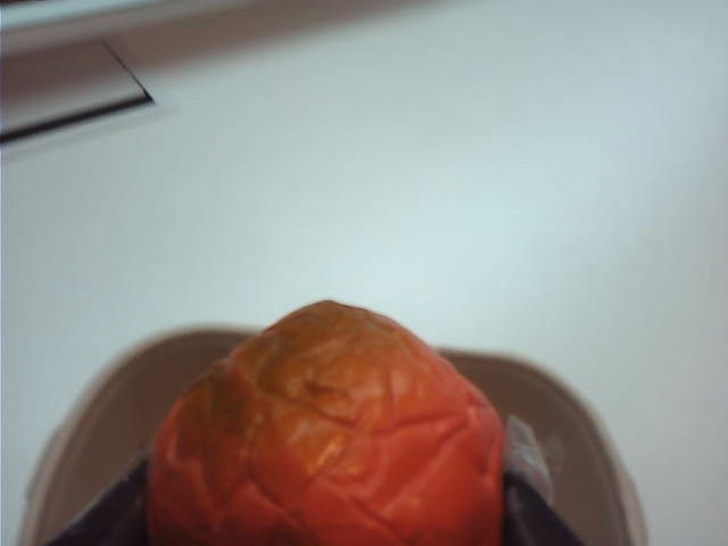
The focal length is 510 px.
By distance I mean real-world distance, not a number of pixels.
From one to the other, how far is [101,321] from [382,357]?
0.205m

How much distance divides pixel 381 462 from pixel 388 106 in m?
0.351

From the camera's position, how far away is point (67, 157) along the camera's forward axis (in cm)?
31.6

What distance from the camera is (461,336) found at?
267mm

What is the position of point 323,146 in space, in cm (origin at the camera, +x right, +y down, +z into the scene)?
(-3.4, -8.8, 35.3)

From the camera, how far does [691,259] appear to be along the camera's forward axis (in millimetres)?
324

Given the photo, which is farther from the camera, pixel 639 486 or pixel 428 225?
pixel 428 225

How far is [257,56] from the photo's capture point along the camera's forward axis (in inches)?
16.31

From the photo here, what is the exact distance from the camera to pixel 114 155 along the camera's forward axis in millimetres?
322

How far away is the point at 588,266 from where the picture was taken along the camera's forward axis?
0.310m

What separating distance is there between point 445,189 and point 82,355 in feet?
0.745

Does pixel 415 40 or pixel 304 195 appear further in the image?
pixel 415 40

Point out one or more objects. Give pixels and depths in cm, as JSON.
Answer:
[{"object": "orange", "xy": [327, 439], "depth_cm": 7.9}]

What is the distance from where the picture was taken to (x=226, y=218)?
0.983 ft

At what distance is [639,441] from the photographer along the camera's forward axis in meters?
0.241

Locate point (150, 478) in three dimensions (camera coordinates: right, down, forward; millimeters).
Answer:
(-38, 35, 88)

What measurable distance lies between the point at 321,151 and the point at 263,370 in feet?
0.913

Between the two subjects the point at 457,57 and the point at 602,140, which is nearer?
the point at 602,140
